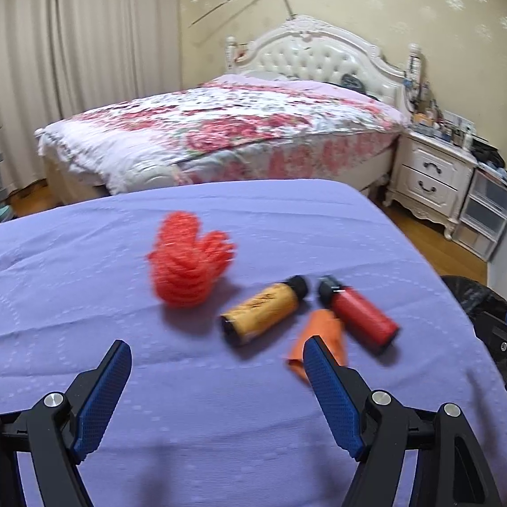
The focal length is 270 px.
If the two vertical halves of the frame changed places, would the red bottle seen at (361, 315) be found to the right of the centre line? no
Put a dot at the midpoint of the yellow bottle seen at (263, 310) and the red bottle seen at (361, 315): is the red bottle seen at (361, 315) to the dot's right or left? right
